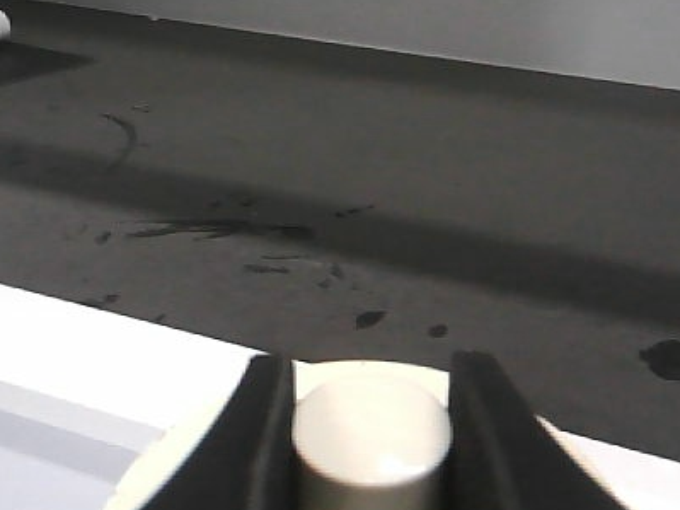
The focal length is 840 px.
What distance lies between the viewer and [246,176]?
67.7cm

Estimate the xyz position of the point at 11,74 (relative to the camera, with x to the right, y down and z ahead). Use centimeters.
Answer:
(-35.1, -19.4, 90.5)

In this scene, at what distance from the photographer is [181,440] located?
158 mm

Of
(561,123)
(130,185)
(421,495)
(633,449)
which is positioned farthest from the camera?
(561,123)

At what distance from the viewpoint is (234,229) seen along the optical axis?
585 mm

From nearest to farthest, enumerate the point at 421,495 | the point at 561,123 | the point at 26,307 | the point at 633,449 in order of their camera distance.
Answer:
the point at 421,495
the point at 633,449
the point at 26,307
the point at 561,123

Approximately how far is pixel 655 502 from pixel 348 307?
214mm

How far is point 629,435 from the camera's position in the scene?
39.9 cm

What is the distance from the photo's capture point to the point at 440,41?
1071mm

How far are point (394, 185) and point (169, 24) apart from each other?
63.5cm

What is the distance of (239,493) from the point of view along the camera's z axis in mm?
79

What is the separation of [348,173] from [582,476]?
2.014ft

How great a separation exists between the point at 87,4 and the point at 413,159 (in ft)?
2.43

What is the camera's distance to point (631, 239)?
0.60 metres

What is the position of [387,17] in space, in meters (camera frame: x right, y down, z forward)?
(0.063, -0.312, 1.085)

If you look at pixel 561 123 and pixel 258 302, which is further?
pixel 561 123

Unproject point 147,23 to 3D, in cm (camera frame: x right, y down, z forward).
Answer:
(-27.0, -32.7, 117.8)

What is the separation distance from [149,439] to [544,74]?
0.82 meters

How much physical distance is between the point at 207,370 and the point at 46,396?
0.07 meters

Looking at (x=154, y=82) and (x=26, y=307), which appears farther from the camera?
(x=154, y=82)

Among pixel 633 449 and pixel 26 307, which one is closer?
pixel 633 449

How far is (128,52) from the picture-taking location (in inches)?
40.30

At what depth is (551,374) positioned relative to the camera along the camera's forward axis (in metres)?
0.44
